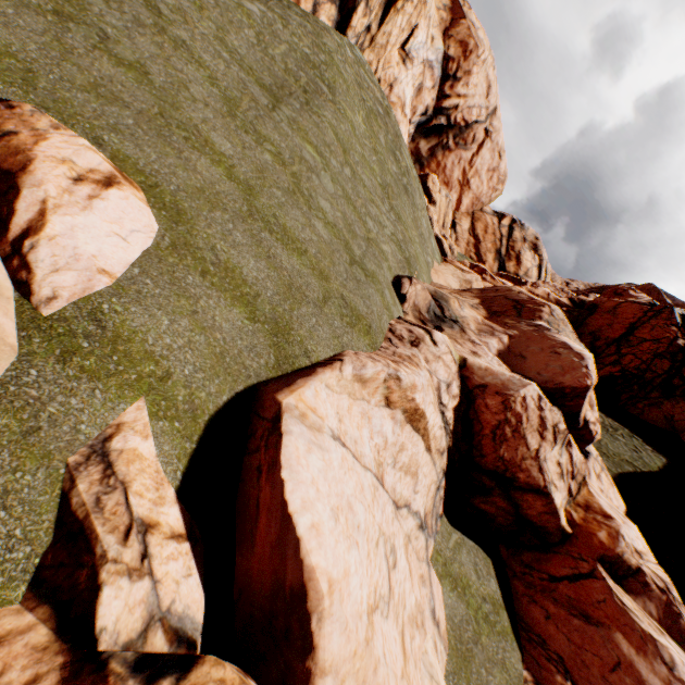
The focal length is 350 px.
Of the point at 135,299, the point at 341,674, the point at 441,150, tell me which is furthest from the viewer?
the point at 441,150

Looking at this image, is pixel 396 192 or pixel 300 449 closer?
pixel 300 449

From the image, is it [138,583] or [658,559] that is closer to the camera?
[138,583]

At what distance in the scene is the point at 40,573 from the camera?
338cm

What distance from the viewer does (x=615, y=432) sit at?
23.9 m

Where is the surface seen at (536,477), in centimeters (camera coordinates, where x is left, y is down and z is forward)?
(-674, 470, 1202)

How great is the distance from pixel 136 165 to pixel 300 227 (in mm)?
4654

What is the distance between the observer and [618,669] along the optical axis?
9703mm

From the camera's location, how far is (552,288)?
54027mm

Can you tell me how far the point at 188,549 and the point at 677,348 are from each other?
40.1 m

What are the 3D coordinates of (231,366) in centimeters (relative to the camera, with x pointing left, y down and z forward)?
(211, 46, 659)

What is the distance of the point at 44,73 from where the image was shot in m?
7.05

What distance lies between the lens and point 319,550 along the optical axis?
478 centimetres

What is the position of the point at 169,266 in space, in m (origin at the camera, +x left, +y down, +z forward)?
(3.20, -1.40, 6.46)

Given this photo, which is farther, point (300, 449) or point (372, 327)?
point (372, 327)

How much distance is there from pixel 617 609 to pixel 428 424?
8.25 m

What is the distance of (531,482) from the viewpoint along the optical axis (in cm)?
1197

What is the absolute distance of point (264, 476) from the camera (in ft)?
17.3

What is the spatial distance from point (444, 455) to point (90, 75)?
13825 mm

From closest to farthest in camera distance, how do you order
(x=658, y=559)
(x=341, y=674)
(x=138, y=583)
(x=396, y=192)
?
1. (x=138, y=583)
2. (x=341, y=674)
3. (x=658, y=559)
4. (x=396, y=192)

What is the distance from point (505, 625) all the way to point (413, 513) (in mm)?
5099

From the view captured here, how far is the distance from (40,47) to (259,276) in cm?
643

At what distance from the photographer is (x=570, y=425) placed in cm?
1525
